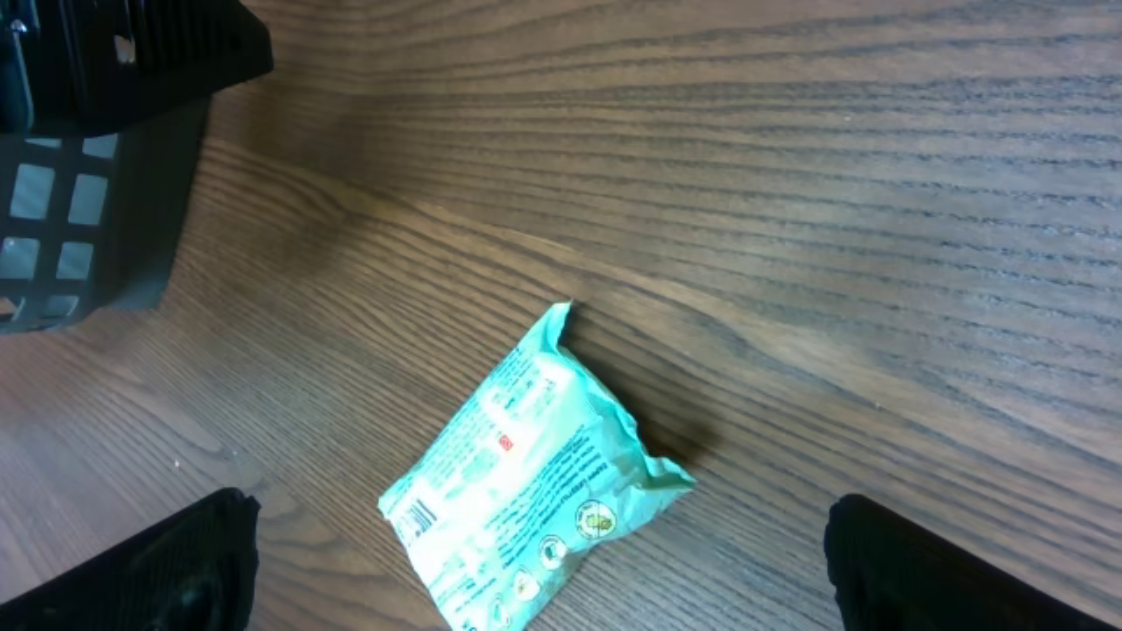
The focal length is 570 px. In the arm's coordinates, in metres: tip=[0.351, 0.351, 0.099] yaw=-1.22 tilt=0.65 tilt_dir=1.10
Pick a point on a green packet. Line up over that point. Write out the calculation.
Green packet: at (535, 482)
Where the gripper would land: (705, 428)
Error right in the picture ≈ -0.045 m
Error up in the picture ≈ -0.015 m
Picture right, in the arm's axes = (cos(yaw), sin(yaw)) = (cos(-1.22), sin(-1.22)) = (0.344, -0.939)
Picture up, in the arm's axes = (-sin(yaw), cos(yaw)) = (0.939, 0.344)
Move = error right × picture right + error up × picture up = -0.045 × (0.344, -0.939) + (-0.015) × (0.939, 0.344) = (-0.030, 0.037) m
New position = tip + move = (0.351, 0.351) + (-0.030, 0.037) = (0.321, 0.388) m
Length of the move = √((-0.030)² + 0.037²) = 0.048 m
Lined up before moving (within 0.02 m)? 0.048 ≥ 0.02, so no
